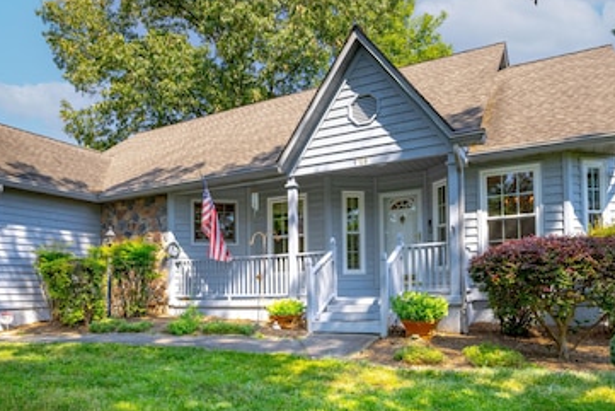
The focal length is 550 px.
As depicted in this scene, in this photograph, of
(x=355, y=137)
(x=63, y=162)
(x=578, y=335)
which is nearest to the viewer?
(x=578, y=335)

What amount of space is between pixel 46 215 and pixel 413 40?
2291 centimetres

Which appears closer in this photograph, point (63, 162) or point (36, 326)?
point (36, 326)

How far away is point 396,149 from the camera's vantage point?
35.3 feet

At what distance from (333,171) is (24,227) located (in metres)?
7.90

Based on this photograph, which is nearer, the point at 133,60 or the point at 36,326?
the point at 36,326

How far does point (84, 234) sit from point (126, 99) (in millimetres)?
11052

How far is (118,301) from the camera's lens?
13.0 meters

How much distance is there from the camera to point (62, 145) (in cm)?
1712

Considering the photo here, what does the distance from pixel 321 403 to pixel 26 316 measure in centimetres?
1039

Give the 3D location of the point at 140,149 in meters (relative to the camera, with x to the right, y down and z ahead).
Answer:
(-5.52, -1.85, 17.63)

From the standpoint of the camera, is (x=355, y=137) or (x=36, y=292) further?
(x=36, y=292)

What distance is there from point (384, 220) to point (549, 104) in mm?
4239

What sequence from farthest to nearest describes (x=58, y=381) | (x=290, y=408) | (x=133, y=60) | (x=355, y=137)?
(x=133, y=60) > (x=355, y=137) > (x=58, y=381) > (x=290, y=408)

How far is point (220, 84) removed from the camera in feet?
83.4

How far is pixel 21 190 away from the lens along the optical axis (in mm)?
13033

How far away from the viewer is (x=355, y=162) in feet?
36.4

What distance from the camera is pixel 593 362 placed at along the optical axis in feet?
26.0

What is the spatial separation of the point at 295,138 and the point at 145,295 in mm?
5642

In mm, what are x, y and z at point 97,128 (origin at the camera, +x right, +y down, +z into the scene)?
(-10451, -3806, 26467)

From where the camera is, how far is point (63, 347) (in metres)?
8.74

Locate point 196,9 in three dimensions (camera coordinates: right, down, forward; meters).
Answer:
(-5.31, -9.28, 25.74)

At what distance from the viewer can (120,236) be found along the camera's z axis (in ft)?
49.3
